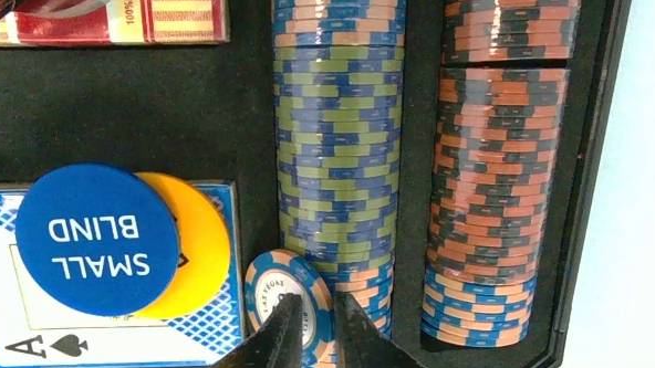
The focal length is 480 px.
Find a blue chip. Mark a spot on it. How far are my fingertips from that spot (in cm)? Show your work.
Where the fingertips would meet: pixel (318, 303), depth ≈ 14.9 cm
Blue chip: pixel (96, 227), depth ≈ 14.1 cm
Forward = object depth − fingertip depth = 14.1 − 14.9 = -0.8 cm
Right of the fingertips ≈ -6.6 cm
Down from the fingertips ≈ -2.3 cm
Straight-line distance = √(forward² + right² + down²) = √((-0.8)² + (-6.6)² + (-2.3)²) = 7.0 cm
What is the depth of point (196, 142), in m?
0.150
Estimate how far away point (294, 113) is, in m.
0.136
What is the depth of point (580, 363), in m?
0.247
